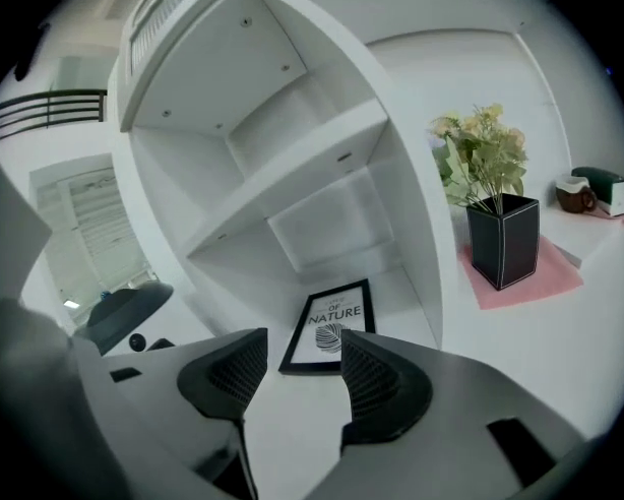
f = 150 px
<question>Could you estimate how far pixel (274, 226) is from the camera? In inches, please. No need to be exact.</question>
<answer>15in</answer>
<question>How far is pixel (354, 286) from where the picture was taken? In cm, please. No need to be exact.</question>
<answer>34cm</answer>
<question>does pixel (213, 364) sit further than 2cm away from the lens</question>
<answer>yes</answer>
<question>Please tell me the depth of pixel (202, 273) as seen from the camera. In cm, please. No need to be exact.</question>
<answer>19cm</answer>
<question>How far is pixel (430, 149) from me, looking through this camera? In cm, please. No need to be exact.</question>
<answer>7cm</answer>
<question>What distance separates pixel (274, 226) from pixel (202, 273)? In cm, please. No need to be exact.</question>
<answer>22cm</answer>
